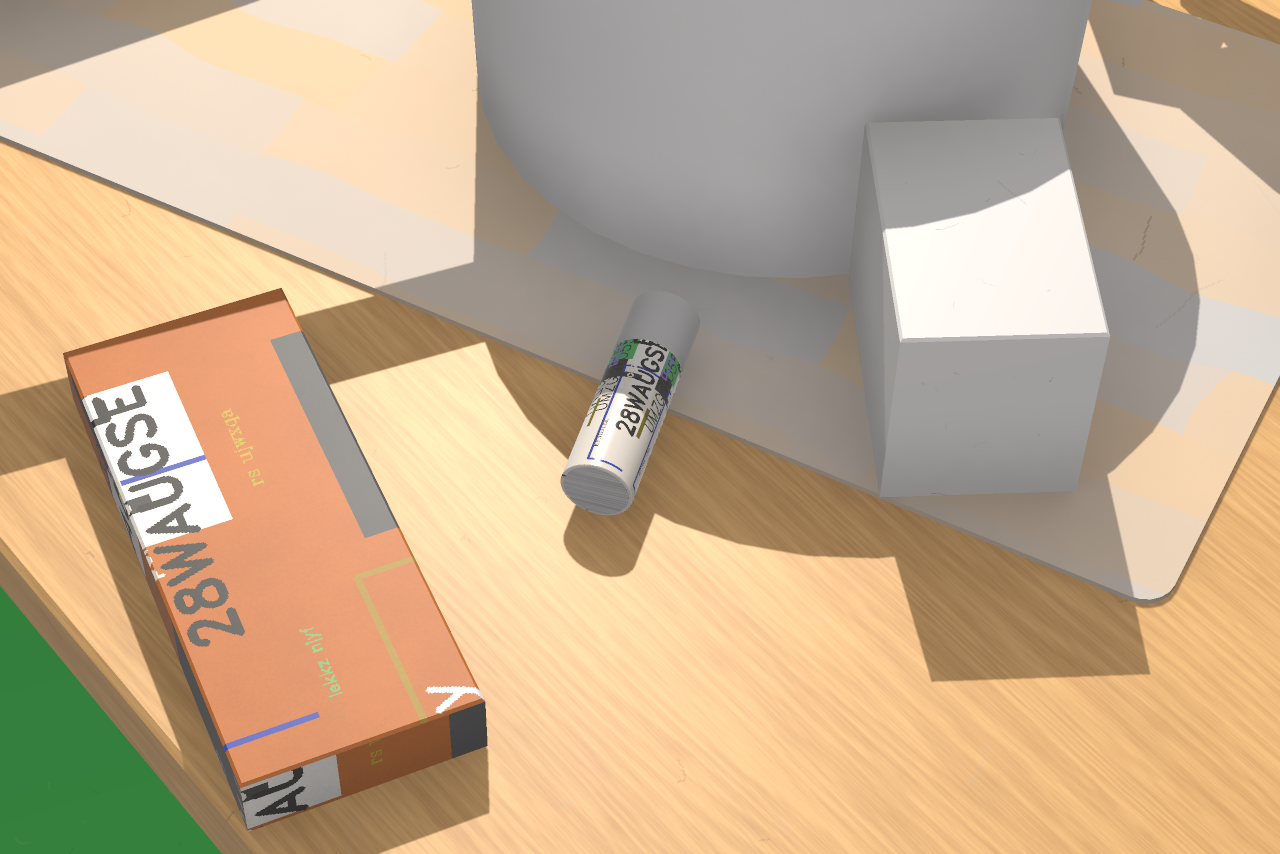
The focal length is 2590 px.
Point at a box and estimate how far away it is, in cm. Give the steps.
Position in the image: (974, 307)
Opposite edges: (973, 120), (984, 493)
Span in pixels = sqrt((984 - 973)^2 + (493 - 120)^2) = 373 px
Actual span: about 10.6 cm
Depth = focal length * actual span / span in pixels = 2590 * 10.6 / 373 = 73.6 cm
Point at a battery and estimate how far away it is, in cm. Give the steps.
Position in the image: (630, 404)
Opposite edges: (598, 389), (664, 416)
Span in pixels = sqrt((664 - 598)^2 + (416 - 389)^2) = 71 px
Actual span: about 2.0 cm
Depth = focal length * actual span / span in pixels = 2590 * 2.0 / 71 = 73.0 cm
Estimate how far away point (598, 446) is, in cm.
71.6
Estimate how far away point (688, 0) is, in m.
0.71
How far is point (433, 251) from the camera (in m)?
0.79
